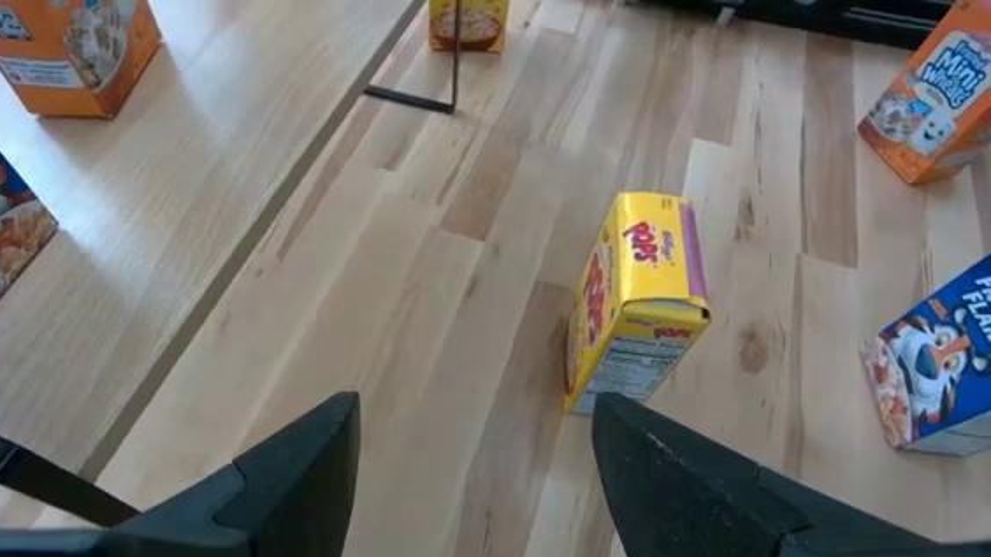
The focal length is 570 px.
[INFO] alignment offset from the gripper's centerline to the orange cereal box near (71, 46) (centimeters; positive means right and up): [-17, 8]
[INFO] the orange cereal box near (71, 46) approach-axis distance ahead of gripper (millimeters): 177
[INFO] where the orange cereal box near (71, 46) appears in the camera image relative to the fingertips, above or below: above
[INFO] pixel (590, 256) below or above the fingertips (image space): above
